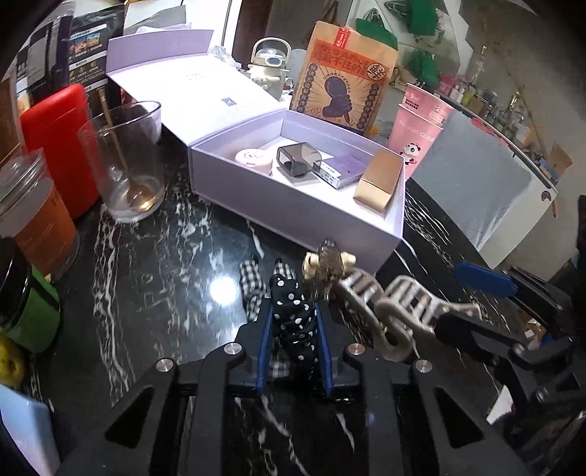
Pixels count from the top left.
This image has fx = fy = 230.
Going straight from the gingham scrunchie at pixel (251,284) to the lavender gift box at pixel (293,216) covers 76 millimeters.
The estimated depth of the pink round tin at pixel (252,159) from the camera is 261 millimeters.
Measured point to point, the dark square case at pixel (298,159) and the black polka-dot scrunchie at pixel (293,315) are 213 millimeters apart.
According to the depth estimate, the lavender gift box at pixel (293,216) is 204 millimeters from the camera.
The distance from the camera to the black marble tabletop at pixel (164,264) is 176 millimeters.
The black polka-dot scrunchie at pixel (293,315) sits 110 millimeters from the camera.
